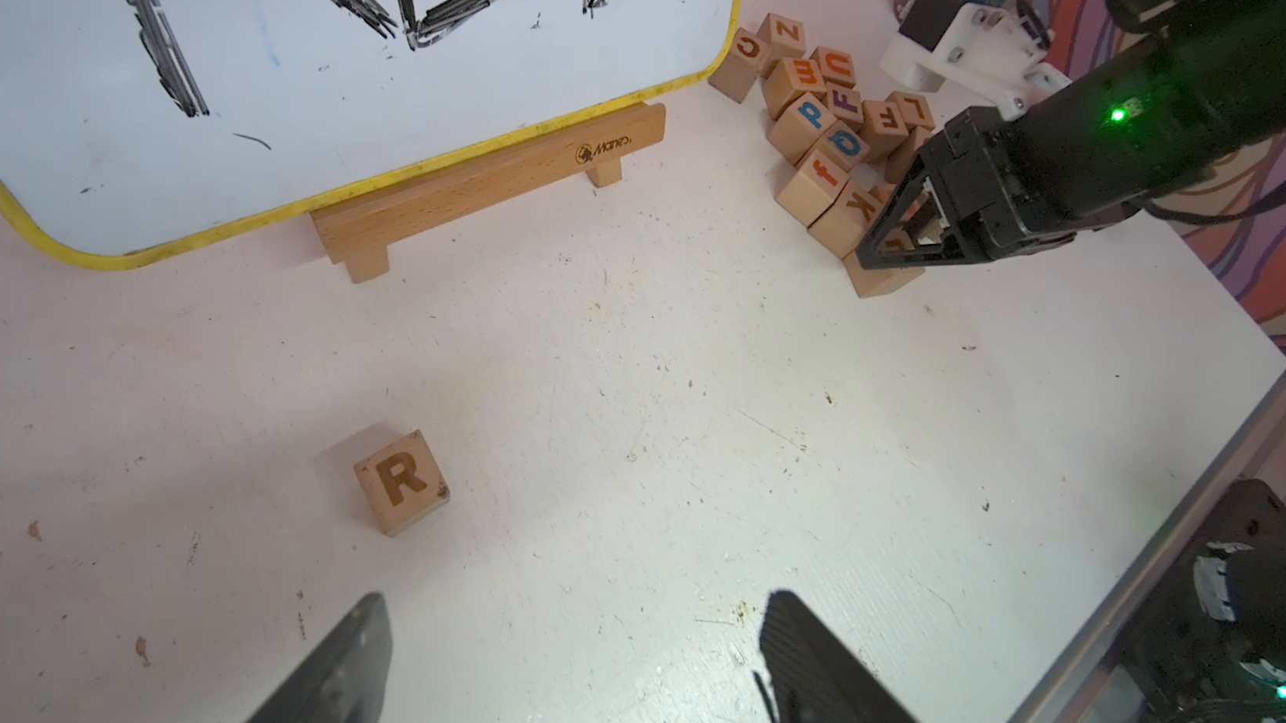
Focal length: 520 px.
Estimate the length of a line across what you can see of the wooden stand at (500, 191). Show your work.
Real size ≈ 18.6 cm
Edge pixels: (326, 250), (663, 138)
Size in the image = √((663 − 326)² + (250 − 138)²) = 355 px
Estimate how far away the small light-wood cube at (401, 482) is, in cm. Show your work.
Real size ≈ 3.1 cm
Edge pixels: (383, 448), (419, 517)
Size in the image = √((419 − 383)² + (517 − 448)²) = 78 px
Depth = focal length × real size ÷ size in the image = 520 × 3.1 ÷ 78 = 20.7 cm
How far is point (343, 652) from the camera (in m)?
0.08
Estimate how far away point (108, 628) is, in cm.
20.0
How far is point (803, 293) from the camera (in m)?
0.34
